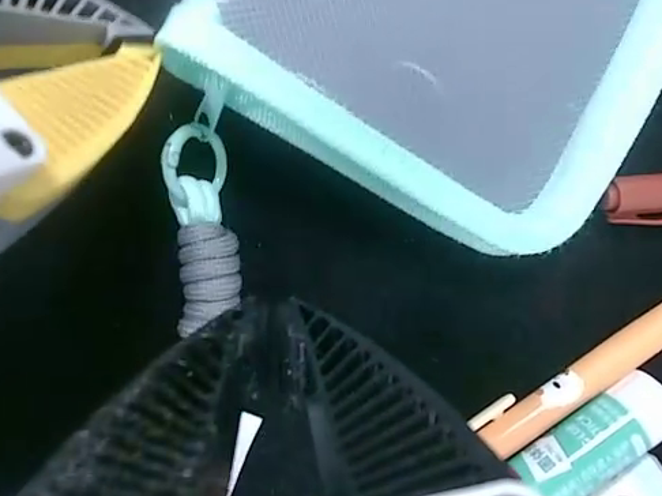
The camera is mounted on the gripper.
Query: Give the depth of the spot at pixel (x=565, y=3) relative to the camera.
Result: The spot at pixel (x=565, y=3) sits about 7 in away.
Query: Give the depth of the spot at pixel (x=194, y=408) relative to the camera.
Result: The spot at pixel (x=194, y=408) sits about 4 in away.
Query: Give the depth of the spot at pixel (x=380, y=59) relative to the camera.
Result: The spot at pixel (x=380, y=59) sits about 7 in away.
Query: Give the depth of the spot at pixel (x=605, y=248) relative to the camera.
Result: The spot at pixel (x=605, y=248) sits about 8 in away.
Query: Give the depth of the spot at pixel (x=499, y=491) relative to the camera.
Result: The spot at pixel (x=499, y=491) sits about 3 in away.
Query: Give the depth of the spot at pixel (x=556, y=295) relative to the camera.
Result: The spot at pixel (x=556, y=295) sits about 7 in away.
